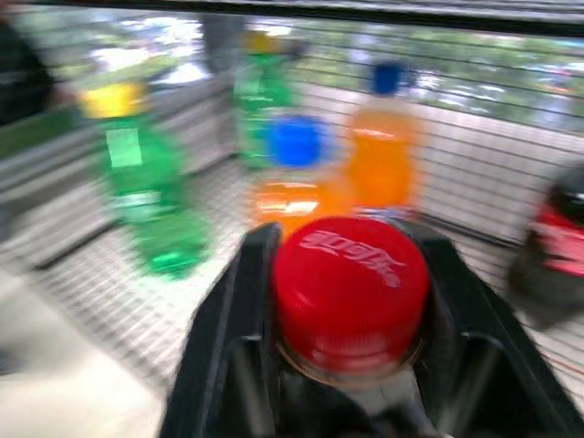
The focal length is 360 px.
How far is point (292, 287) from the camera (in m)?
0.07
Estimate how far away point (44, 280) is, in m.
0.32
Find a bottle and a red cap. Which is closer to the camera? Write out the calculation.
Bottle: at (139, 159), depth ≈ 24.8 cm
Red cap: at (351, 278), depth ≈ 6.5 cm
Depths: 6.5 < 24.8
Closer to the camera: red cap
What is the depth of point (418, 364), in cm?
7.0
